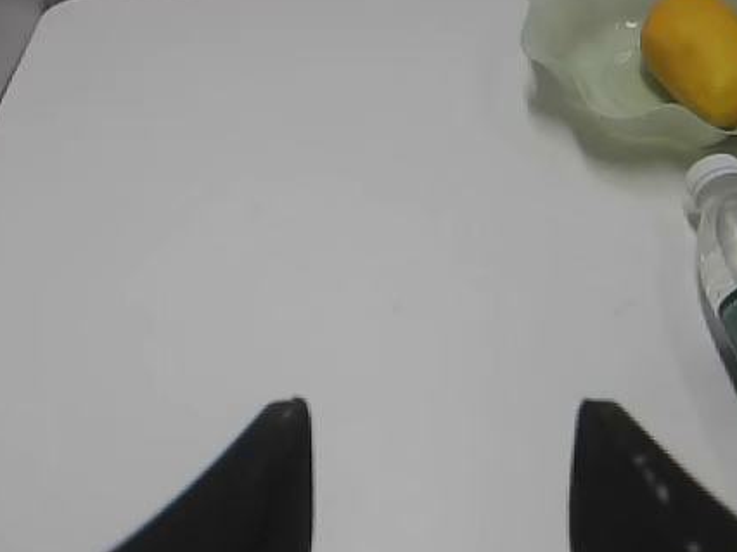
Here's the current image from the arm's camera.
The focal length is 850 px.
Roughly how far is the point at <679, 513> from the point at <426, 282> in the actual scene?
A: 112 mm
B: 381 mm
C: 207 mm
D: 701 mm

B

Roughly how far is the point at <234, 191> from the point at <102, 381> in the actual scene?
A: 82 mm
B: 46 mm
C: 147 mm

C

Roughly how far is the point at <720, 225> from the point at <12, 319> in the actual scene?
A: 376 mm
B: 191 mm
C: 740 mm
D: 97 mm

A

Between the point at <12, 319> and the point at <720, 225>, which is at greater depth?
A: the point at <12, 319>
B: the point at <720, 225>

A

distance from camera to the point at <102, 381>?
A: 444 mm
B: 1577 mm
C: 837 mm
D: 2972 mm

A

